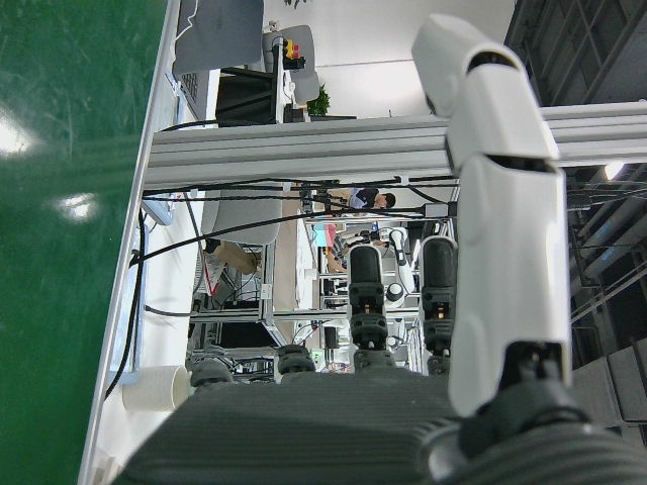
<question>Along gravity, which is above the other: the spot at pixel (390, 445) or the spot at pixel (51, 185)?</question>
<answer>spot at pixel (390, 445)</answer>
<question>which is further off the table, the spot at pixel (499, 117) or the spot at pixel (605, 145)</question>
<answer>spot at pixel (605, 145)</answer>
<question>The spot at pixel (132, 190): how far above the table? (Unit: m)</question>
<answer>0.000</answer>
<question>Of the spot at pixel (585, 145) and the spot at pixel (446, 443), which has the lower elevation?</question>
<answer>spot at pixel (446, 443)</answer>
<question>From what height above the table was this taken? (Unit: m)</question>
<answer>0.136</answer>
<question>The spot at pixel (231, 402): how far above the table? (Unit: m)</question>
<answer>0.118</answer>
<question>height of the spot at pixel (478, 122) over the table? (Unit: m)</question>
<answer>0.164</answer>
